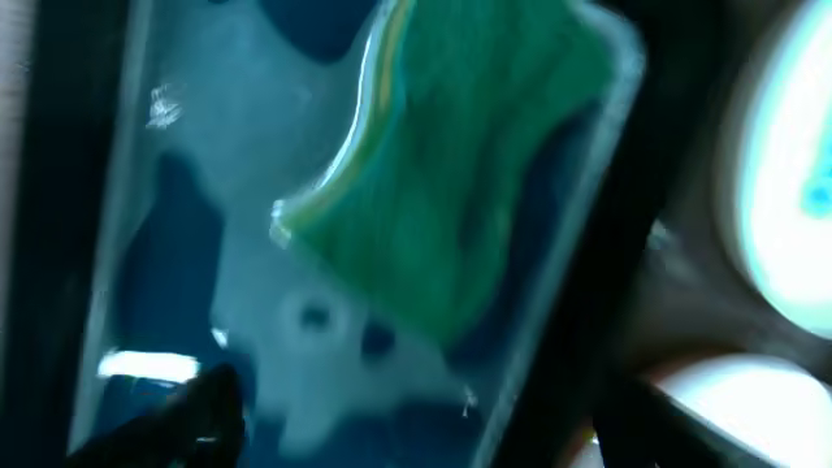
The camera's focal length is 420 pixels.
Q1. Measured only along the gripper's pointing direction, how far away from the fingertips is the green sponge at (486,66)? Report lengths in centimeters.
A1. 5.8 cm

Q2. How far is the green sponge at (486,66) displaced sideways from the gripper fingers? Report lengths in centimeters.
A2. 2.1 cm right

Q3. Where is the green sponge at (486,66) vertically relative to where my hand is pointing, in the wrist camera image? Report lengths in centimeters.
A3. 6.2 cm up

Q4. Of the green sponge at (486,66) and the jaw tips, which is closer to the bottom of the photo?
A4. the jaw tips

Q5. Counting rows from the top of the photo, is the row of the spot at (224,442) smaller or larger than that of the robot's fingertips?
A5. larger

